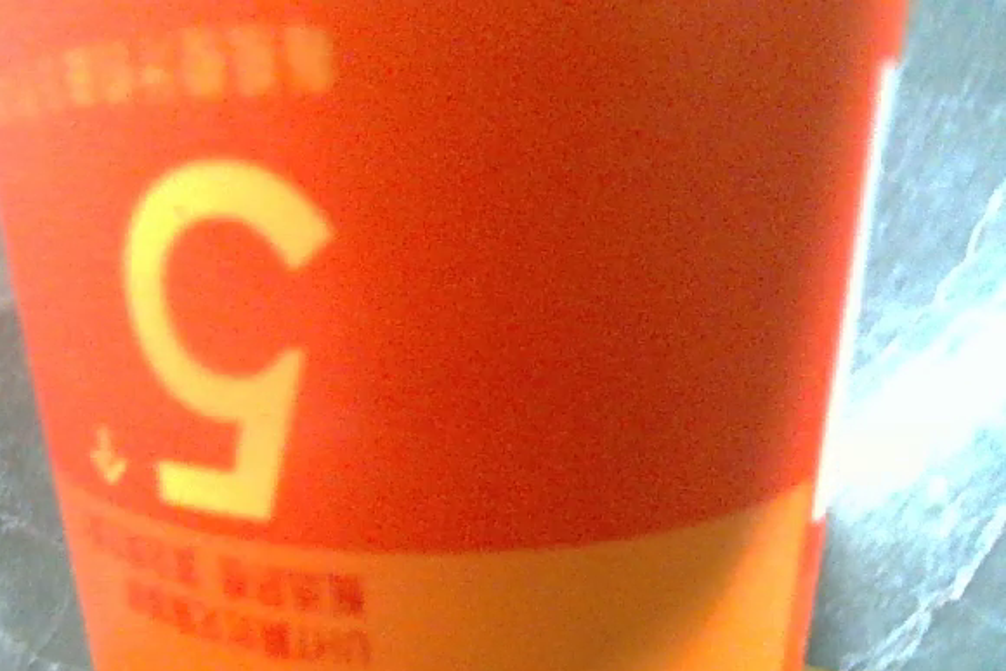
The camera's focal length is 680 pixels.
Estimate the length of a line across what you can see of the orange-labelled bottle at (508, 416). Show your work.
Actual span ~ 5.6 cm
Endpoints: (42, 416), (824, 416)
Span in pixels = 824 - 42 = 782 px
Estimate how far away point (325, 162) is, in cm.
3.6
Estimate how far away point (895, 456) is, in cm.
8.3
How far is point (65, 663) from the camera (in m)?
0.115
